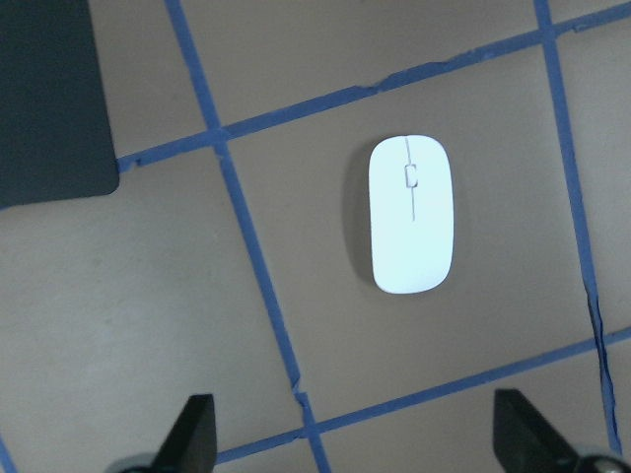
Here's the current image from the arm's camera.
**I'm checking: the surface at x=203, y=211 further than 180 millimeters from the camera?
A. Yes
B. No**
A.

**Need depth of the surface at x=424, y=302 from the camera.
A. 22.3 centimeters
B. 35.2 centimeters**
B.

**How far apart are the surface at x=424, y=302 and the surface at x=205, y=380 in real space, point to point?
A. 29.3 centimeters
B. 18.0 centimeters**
B.

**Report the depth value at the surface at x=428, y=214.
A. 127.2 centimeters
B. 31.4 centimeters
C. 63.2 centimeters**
B.

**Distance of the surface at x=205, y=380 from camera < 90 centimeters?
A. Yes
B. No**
A.

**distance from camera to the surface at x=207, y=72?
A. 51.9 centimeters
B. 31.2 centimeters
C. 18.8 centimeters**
B.

